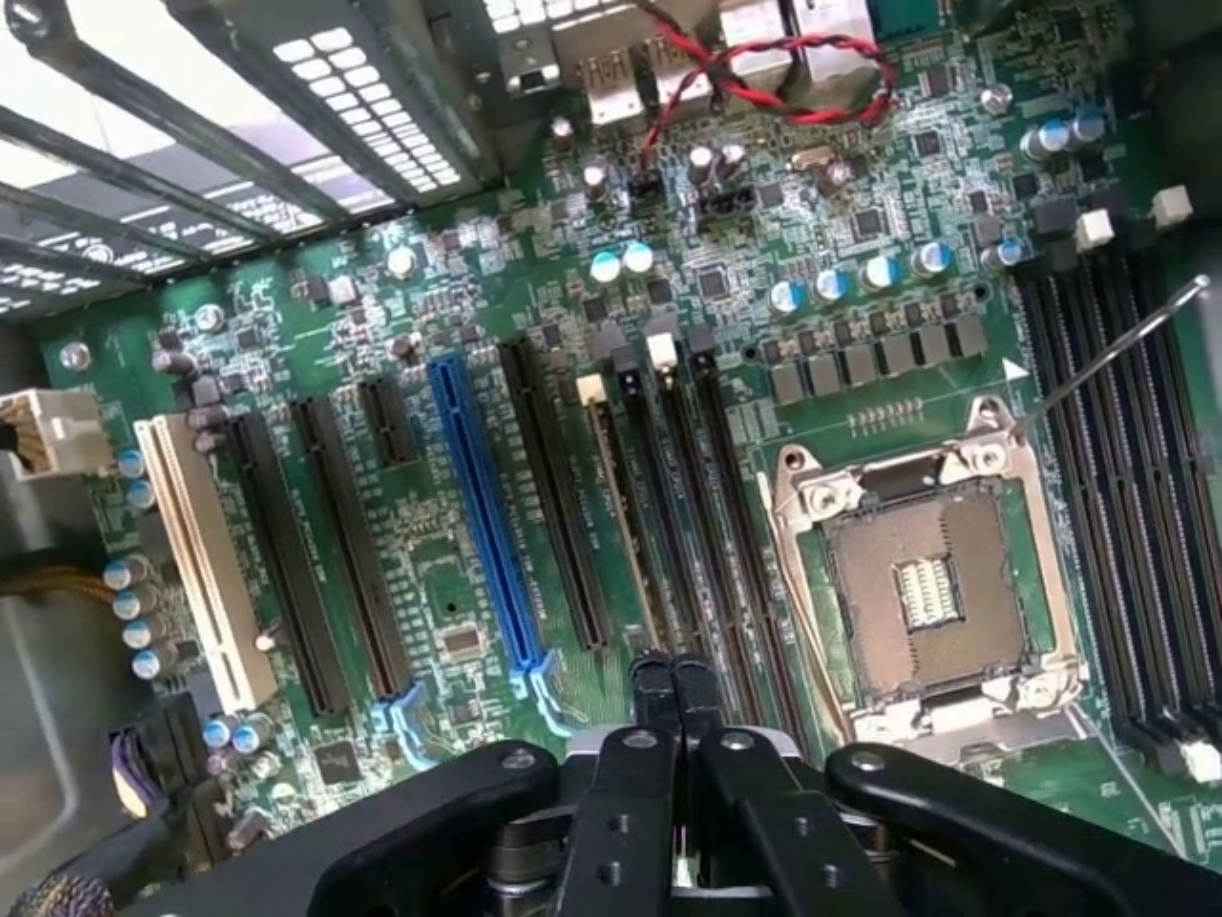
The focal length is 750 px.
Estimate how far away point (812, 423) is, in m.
0.213
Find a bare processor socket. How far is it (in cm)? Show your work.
Location: (934, 585)
Opposite edges: (896, 455), (963, 747)
Apparent size = √((963 − 896)² + (747 − 455)²) = 300 px
Real size ≈ 8.5 cm
Distance from the camera = focal length × real size ÷ apparent size = 750 × 8.5 ÷ 300 = 21.2 cm
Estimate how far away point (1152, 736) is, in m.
0.207
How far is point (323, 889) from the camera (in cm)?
7.5
